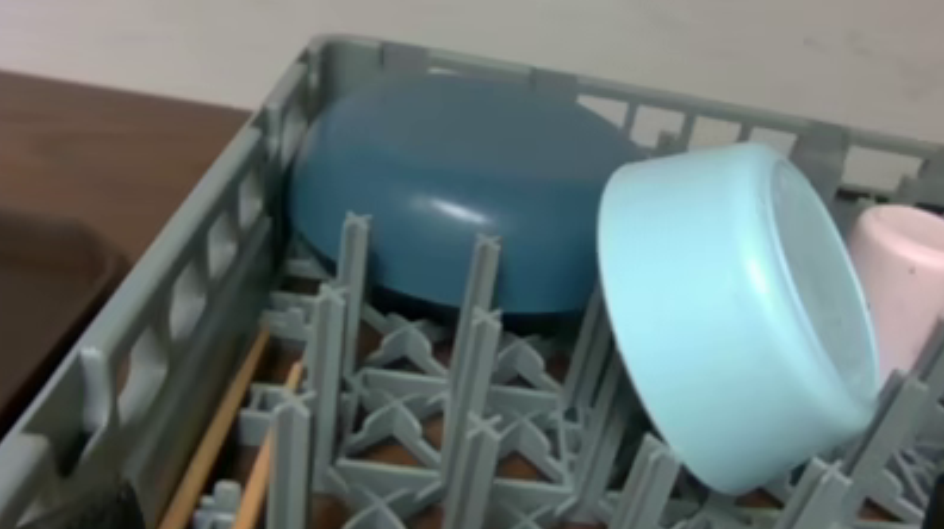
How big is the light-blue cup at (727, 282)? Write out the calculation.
Actual span ~ 10.0 cm
Edge pixels: (685, 156), (789, 468)
Apparent span = sqrt((789 - 685)**2 + (468 - 156)**2) = 329 px
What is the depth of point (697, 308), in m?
0.21
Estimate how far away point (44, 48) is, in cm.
55.7
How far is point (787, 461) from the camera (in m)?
0.23
